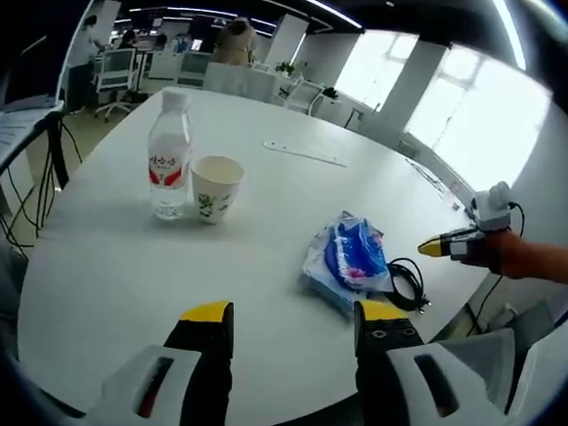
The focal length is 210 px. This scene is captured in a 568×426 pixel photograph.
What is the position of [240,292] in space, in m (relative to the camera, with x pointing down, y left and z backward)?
(0.095, 0.052, -0.230)

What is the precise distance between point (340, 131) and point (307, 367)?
1184 mm

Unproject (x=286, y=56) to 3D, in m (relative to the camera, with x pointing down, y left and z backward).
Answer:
(-4.396, -0.016, -4.567)

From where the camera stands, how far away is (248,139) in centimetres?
55.8

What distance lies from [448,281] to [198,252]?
1.887ft

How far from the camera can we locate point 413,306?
0.286 meters

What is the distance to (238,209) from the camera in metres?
0.334

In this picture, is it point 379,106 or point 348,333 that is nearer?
point 348,333

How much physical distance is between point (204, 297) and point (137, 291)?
0.270ft

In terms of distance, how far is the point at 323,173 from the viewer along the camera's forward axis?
21.91 inches

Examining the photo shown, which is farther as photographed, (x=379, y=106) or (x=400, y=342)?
(x=379, y=106)

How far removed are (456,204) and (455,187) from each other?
19.94 inches

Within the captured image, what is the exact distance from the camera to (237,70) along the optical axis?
95.9cm

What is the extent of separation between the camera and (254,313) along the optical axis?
217mm

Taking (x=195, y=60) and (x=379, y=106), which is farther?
(x=379, y=106)

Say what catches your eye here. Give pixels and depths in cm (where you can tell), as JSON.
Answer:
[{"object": "table", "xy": [112, 254]}, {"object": "bottle", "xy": [169, 161], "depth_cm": 20.4}, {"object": "black cable", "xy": [406, 283]}]

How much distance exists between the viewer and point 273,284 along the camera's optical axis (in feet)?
0.834

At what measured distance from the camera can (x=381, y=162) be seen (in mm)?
943
